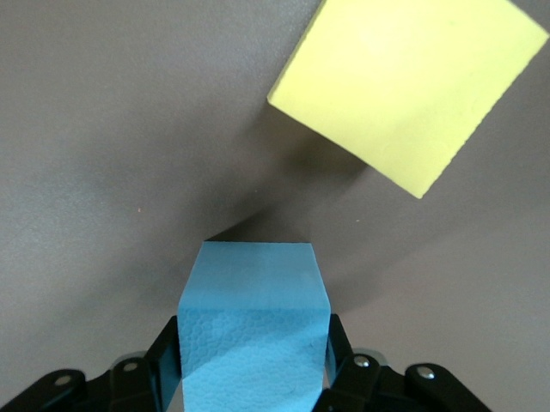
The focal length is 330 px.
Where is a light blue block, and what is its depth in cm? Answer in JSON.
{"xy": [254, 308], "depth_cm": 12.5}
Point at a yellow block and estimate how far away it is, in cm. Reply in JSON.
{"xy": [396, 79], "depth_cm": 9.9}
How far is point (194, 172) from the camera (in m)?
0.17
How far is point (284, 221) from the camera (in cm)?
17.8
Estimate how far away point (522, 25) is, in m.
0.09
